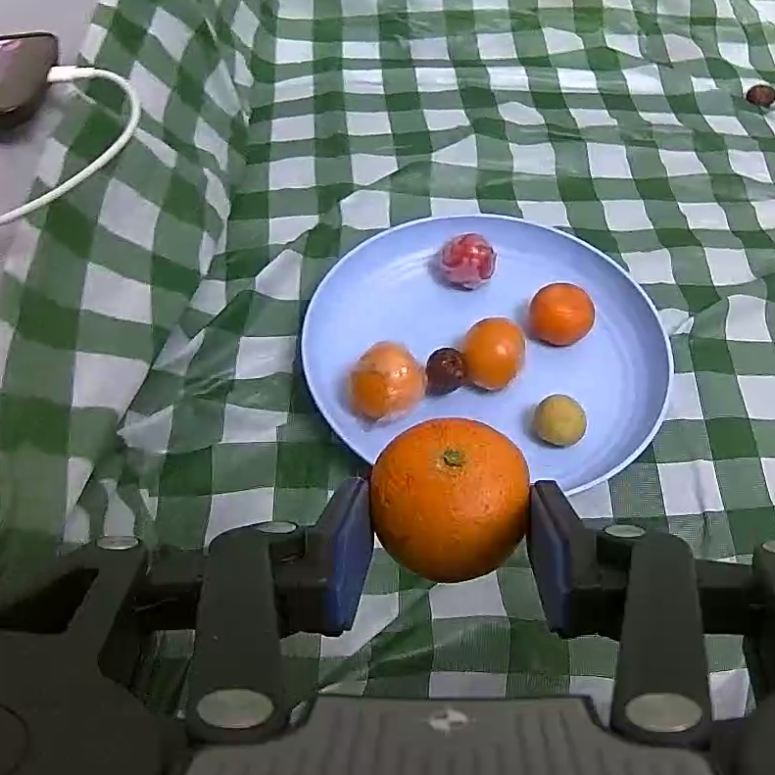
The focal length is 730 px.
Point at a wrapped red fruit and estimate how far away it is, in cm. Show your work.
Position in the image: (468, 262)
Opposite edges: (440, 248), (493, 274)
Size in pixels = sqrt((493 - 440)^2 + (274 - 248)^2) = 59 px
Physical size: about 3.5 cm
Distance = focal length * physical size / size in pixels = 730 * 3.5 / 59 = 43.3 cm
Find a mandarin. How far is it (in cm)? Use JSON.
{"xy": [449, 500], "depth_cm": 14.0}
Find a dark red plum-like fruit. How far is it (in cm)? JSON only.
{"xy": [444, 369], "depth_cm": 37.6}
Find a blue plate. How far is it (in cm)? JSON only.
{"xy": [378, 284], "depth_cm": 43.0}
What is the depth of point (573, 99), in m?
0.59
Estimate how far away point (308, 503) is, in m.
0.34
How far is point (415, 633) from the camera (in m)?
0.29
